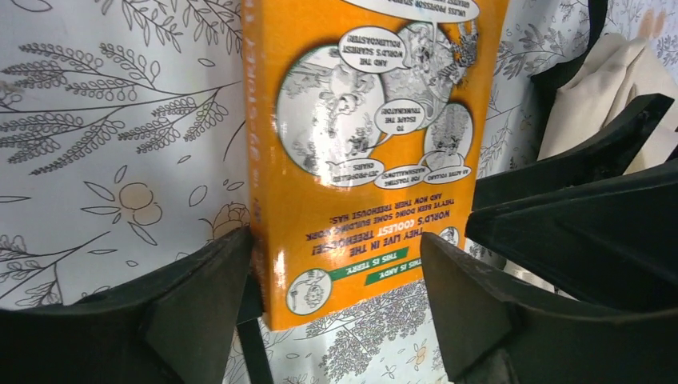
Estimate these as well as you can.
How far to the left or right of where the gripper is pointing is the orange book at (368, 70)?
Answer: 0.012 m to the right
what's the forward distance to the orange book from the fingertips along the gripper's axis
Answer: 0.037 m
